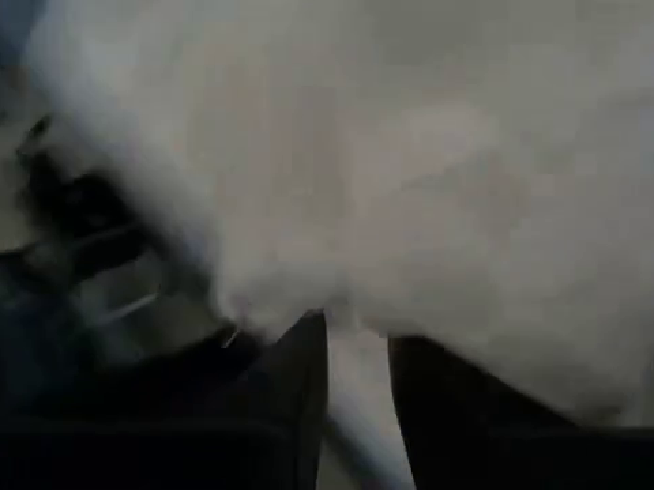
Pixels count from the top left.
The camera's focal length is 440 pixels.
Kindly provide the distance between the surface at (503, 188) and the surface at (388, 127). Round it. Answer: 4 cm
Guess how far the surface at (619, 325) is from the lens. Round it. Answer: 11 cm
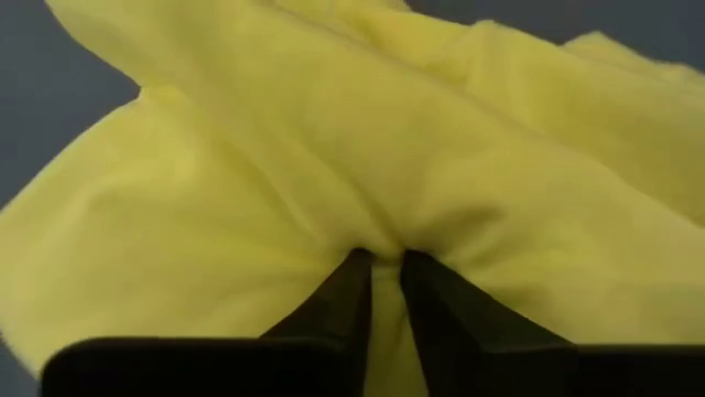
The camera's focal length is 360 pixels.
Kindly provide the distance between the surface at (640, 160) and the surface at (160, 255). Round it. Answer: 15 cm
Guess how far the surface at (300, 246) is from the lens. Round it. Answer: 12 cm
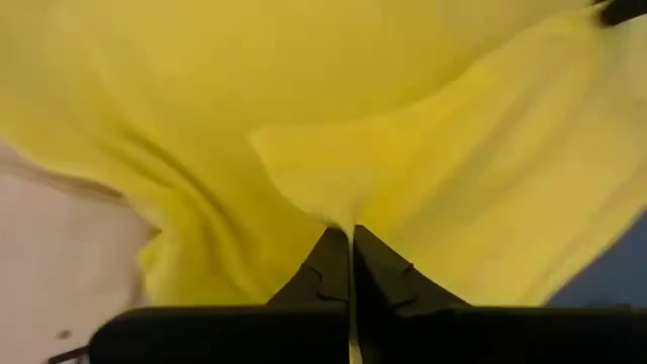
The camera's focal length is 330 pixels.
Kindly provide the distance between the surface at (533, 188) and the surface at (69, 51). Round it. Answer: 24 cm
Guess how far the surface at (57, 242) is from the lens. Round it. Answer: 14 cm
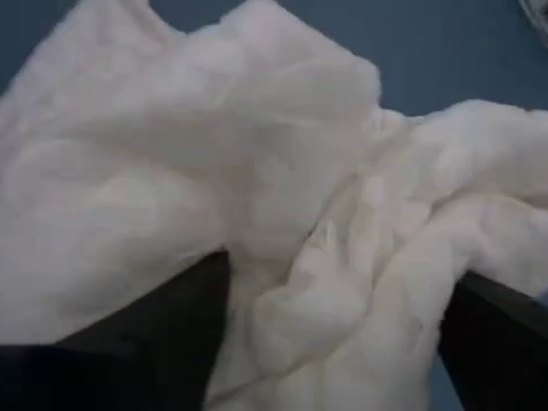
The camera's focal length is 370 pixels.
Kindly provide the distance between the surface at (214, 307) and the surface at (188, 146). Round it. Answer: 4 cm
Guess how far the surface at (188, 146) is from the lens. Round it. Answer: 9 cm
